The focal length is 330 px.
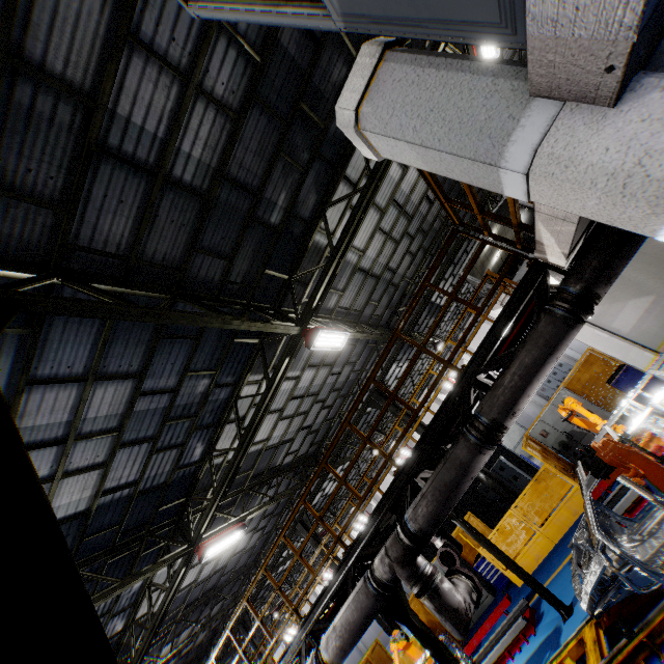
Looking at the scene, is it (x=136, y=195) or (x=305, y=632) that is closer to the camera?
(x=136, y=195)

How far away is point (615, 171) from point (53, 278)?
6.14 meters

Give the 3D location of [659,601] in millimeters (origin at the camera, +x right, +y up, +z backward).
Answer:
(4980, -4096, -5051)

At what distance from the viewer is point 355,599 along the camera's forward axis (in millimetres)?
5508

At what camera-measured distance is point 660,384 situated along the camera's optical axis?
33.9 feet

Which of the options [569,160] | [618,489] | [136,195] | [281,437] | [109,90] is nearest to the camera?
[569,160]

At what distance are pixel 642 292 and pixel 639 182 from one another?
36.7 ft

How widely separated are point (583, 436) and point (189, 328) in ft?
42.6

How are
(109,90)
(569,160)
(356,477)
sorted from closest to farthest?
(569,160)
(109,90)
(356,477)

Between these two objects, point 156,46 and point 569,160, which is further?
point 156,46

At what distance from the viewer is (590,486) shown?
5402 millimetres

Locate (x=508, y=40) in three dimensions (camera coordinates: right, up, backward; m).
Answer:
(0.83, 1.36, -1.55)

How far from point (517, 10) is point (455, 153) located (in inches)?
27.1

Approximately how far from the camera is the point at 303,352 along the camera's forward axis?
36.7 feet

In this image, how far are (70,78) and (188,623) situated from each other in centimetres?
1955

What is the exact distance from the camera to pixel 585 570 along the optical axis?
6.33 meters

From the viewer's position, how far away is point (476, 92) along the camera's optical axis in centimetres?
191

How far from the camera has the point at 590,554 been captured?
6.36 metres

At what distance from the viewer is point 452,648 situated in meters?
7.79

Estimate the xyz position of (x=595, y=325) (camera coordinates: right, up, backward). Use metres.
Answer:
(8.11, 0.21, -10.23)

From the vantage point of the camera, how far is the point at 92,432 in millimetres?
6727

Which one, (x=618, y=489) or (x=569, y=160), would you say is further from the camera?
(x=618, y=489)

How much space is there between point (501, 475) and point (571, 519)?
644cm
